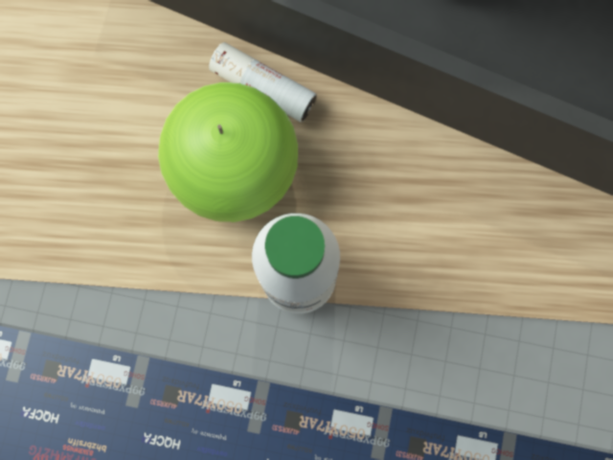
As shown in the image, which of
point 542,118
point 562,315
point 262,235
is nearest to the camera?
point 262,235

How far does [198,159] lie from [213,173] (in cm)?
1.1

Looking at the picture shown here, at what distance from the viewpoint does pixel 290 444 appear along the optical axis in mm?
1069

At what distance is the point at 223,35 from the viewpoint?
528 millimetres

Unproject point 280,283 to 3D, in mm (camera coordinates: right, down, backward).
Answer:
(-14, 27, -406)

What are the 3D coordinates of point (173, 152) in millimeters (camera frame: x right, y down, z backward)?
(-75, -43, -442)

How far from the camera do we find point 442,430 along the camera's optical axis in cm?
107.1

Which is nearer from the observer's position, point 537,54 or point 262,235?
point 262,235

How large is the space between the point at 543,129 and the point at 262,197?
168 millimetres

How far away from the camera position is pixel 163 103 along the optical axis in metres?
0.519

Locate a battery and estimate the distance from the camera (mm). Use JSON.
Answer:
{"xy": [263, 80], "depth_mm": 499}

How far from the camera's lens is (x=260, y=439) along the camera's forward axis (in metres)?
1.071

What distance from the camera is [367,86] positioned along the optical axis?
0.509 metres

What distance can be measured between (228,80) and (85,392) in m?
0.707

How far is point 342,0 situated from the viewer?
52.9cm

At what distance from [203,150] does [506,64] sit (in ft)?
0.714

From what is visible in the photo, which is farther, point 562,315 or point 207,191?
point 562,315

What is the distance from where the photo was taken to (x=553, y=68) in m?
0.518
